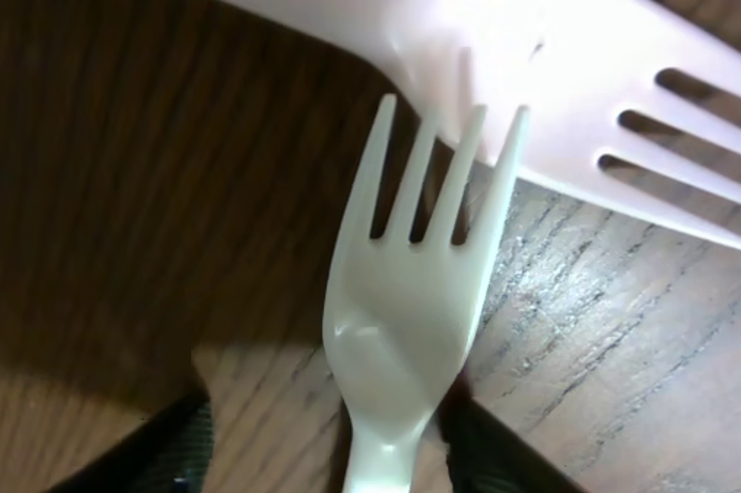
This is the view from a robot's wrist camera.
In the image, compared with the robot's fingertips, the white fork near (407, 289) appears higher.
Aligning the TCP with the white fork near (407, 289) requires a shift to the right.
